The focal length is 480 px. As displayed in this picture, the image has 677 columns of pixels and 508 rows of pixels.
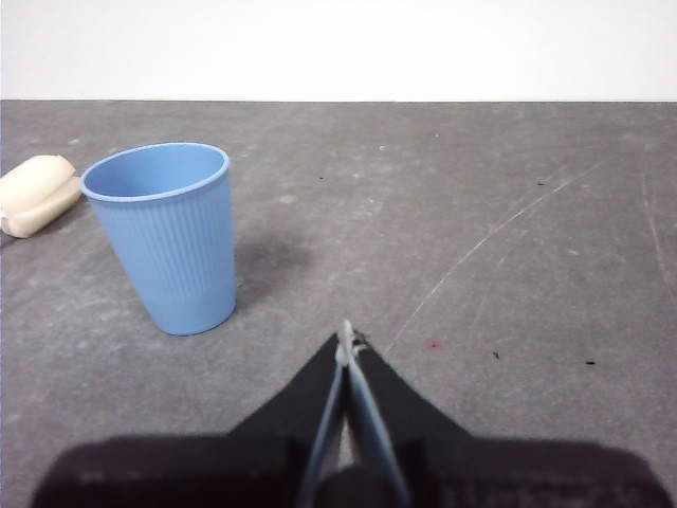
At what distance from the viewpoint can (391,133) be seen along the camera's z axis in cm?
61.5

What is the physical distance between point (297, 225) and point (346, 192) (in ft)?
0.26

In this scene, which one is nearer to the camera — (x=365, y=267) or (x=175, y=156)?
(x=175, y=156)

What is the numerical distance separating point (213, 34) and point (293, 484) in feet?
2.54

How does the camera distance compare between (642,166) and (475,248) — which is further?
(642,166)

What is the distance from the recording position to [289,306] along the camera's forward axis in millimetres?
337

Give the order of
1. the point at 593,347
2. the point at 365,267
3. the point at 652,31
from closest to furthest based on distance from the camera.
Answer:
the point at 593,347, the point at 365,267, the point at 652,31

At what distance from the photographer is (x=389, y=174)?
1.682 ft

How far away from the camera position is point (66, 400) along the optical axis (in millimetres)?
275

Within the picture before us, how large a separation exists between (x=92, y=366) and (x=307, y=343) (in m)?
0.13

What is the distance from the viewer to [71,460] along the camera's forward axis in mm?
54

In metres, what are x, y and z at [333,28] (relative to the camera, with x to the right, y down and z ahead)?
(-0.019, -0.321, 0.685)

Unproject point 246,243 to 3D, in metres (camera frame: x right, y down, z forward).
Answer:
(-0.086, -0.007, 0.408)

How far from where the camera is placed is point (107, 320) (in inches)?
13.13

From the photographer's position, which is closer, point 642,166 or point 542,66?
point 642,166

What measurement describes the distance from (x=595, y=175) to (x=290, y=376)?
37.6 centimetres

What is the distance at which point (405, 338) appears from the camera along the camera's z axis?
304 mm

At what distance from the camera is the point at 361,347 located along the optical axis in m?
0.12

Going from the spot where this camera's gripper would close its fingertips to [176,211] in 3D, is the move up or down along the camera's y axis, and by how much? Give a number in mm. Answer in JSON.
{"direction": "up", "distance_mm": 48}

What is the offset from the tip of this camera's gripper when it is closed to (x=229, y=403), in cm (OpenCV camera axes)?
(-6.6, 5.9, 13.4)

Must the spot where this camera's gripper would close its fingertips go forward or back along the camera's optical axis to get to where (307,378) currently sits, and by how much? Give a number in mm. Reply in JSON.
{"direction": "back", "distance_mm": 34}

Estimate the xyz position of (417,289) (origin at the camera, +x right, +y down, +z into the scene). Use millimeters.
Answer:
(51, 27, 344)

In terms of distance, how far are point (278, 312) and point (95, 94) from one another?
2.235 feet

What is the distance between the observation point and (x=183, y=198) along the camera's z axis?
0.25 m

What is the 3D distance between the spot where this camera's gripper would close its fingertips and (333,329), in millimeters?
183

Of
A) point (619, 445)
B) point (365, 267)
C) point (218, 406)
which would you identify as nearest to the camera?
point (619, 445)

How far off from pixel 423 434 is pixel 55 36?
91.4 centimetres
